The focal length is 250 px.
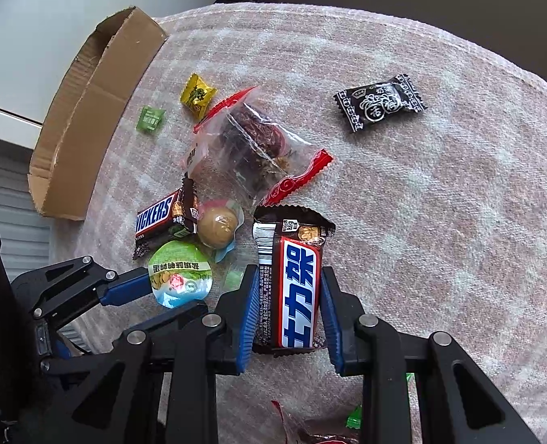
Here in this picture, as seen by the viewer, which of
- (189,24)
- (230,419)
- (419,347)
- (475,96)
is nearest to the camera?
(419,347)

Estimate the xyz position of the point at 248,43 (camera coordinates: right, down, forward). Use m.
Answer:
(-0.023, -0.148, 0.170)

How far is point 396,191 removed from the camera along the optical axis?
0.12 m

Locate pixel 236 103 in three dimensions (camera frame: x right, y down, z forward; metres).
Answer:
(-0.025, -0.077, 0.148)

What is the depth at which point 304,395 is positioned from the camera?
0.13 metres

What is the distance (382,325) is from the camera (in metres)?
0.07

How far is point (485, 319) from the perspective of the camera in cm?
9.5

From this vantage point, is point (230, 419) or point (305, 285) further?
point (230, 419)

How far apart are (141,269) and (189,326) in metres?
0.09

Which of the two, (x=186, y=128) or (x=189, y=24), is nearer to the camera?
(x=186, y=128)

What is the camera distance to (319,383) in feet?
0.42

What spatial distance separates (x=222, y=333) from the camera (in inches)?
3.04

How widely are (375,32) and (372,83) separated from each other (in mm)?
50

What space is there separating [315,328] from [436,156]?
0.371 ft

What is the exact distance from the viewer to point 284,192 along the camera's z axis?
0.14 metres

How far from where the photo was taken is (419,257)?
116 millimetres

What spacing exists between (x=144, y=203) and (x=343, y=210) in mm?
163
